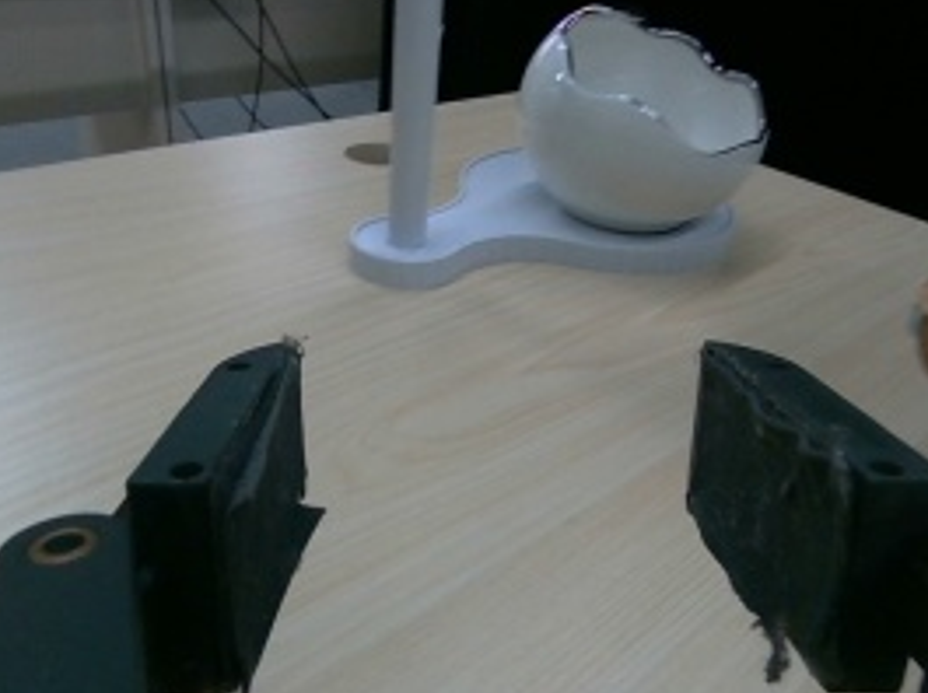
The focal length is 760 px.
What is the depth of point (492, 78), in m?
1.49
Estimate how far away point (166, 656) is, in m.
0.07
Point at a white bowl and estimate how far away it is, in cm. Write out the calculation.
Position in the image: (646, 124)
Opposite edges: (528, 74), (741, 180)
Span in the image = √((741 - 528)² + (180 - 74)²) = 238 px
True span ≈ 12.2 cm
Depth = focal length × true span / span in the image = 760 × 12.2 / 238 = 39.0 cm
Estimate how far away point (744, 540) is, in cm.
8.9
